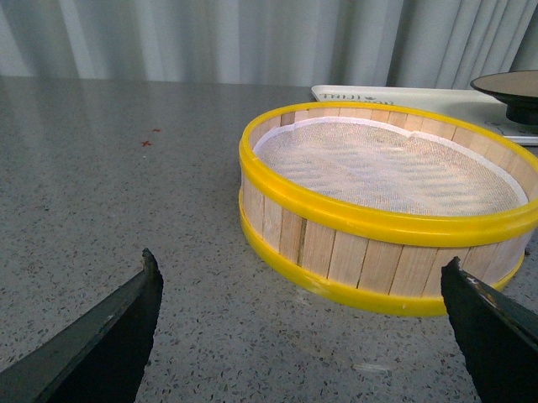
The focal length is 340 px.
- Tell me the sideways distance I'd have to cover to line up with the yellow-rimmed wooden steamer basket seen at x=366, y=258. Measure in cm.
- Approximately 4 cm to the right.
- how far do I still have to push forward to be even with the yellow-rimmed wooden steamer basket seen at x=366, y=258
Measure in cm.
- Approx. 7 cm.
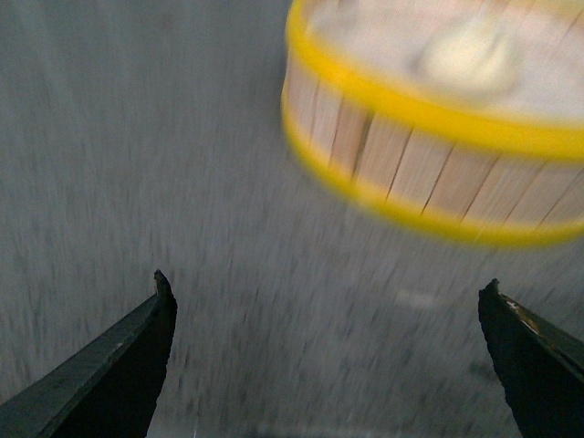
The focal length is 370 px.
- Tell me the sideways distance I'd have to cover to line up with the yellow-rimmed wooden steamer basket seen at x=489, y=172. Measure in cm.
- Approximately 7 cm to the right.
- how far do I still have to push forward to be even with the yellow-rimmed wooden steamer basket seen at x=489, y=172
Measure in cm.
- Approx. 6 cm.
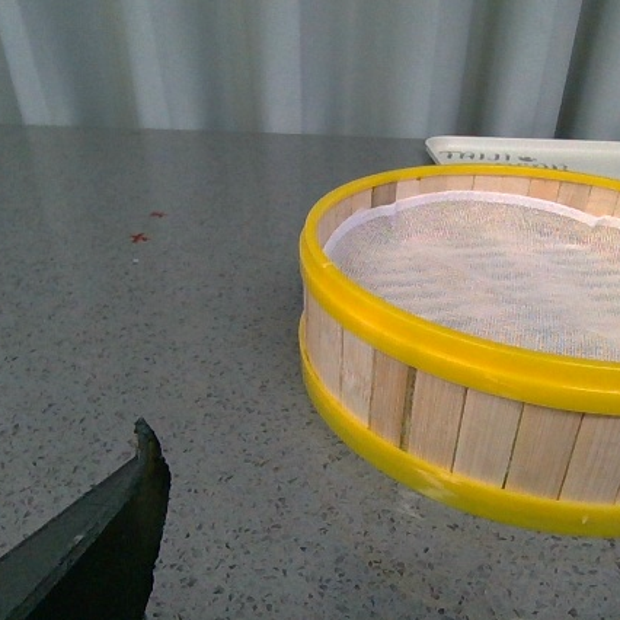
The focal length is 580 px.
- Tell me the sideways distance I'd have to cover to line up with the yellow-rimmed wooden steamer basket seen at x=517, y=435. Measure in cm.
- Approximately 4 cm to the right.
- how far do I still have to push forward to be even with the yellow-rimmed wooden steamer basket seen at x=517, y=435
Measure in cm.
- Approx. 7 cm.
